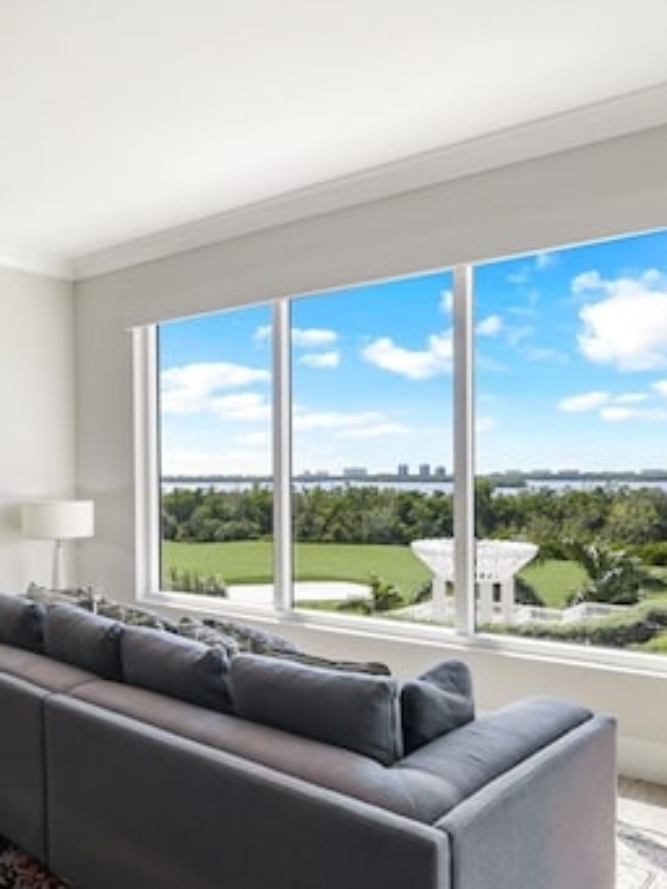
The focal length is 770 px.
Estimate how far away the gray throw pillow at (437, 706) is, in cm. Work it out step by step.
Opposite edges: (465, 663), (407, 753)
True size ≈ 26.8 cm
Size in pixels = sqrt((465 - 407)^2 + (753 - 663)^2) = 107 px
Depth = focal length * true size / size in pixels = 770 * 26.8 / 107 = 192.9 cm
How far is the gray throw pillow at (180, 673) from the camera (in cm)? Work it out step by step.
Opposite edges: (118, 650), (226, 682)
True size ≈ 33.4 cm
Size in pixels = sqrt((226 - 118)^2 + (682 - 650)^2) = 113 px
Depth = focal length * true size / size in pixels = 770 * 33.4 / 113 = 227.6 cm
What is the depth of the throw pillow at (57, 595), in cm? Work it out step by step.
Opposite edges: (26, 588), (98, 601)
True size ≈ 31.3 cm
Size in pixels = sqrt((98 - 26)^2 + (601 - 588)^2) = 73 px
Depth = focal length * true size / size in pixels = 770 * 31.3 / 73 = 330.2 cm
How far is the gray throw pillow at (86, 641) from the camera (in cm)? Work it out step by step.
Opposite edges: (41, 624), (119, 653)
True size ≈ 28.4 cm
Size in pixels = sqrt((119 - 41)^2 + (653 - 624)^2) = 83 px
Depth = focal length * true size / size in pixels = 770 * 28.4 / 83 = 263.5 cm
